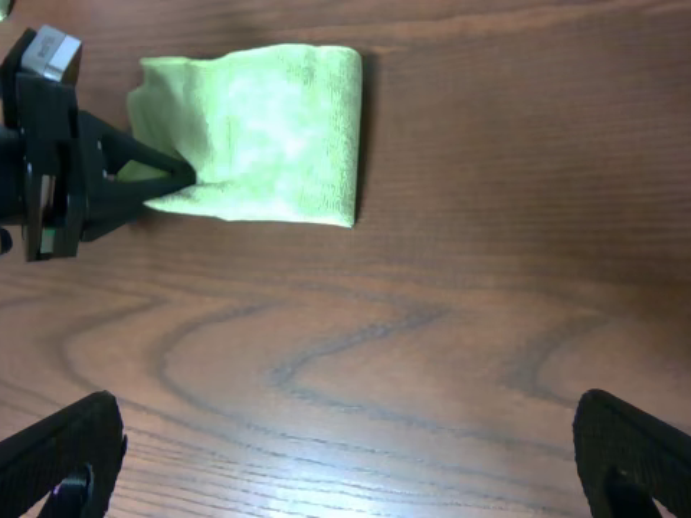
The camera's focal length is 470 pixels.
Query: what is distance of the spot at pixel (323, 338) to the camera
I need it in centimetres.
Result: The distance between the lens and the spot at pixel (323, 338) is 28.3 centimetres.
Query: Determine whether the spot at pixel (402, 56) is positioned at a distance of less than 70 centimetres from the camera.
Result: Yes
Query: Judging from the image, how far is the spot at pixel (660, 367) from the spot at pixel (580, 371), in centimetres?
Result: The distance separating the spot at pixel (660, 367) and the spot at pixel (580, 371) is roughly 3.5 centimetres.
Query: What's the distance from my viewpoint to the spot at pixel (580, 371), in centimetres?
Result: The spot at pixel (580, 371) has a depth from the camera of 23.6 centimetres.
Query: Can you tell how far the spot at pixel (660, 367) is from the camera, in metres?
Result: The camera sees the spot at pixel (660, 367) at a depth of 0.226 metres.
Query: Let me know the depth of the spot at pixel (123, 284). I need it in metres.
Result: Measured from the camera, the spot at pixel (123, 284) is 0.343 metres away.
